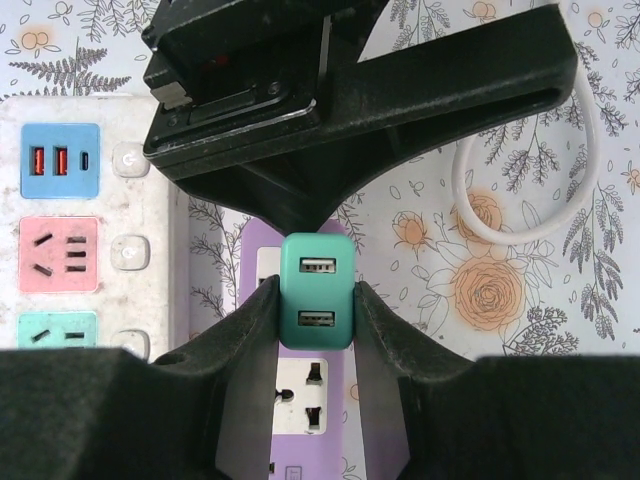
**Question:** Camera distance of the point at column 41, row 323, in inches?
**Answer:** The point at column 41, row 323 has a depth from the camera of 7 inches.

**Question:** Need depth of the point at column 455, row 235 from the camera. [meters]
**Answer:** The z-distance from the camera to the point at column 455, row 235 is 0.22 meters.

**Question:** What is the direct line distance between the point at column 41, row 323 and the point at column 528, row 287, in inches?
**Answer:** The distance from the point at column 41, row 323 to the point at column 528, row 287 is 10 inches.

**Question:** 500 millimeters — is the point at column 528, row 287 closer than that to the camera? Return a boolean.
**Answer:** True

